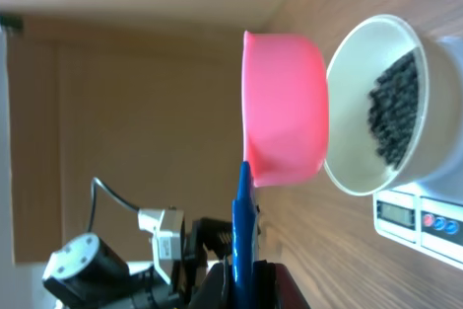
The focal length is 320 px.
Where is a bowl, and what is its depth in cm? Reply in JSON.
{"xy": [383, 38], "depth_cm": 31.4}
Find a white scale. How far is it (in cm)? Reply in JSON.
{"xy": [435, 214], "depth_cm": 31.5}
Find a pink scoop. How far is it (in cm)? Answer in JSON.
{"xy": [285, 82], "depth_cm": 12.7}
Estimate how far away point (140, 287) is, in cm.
36.4
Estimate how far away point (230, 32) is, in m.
1.032
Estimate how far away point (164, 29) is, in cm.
99.4
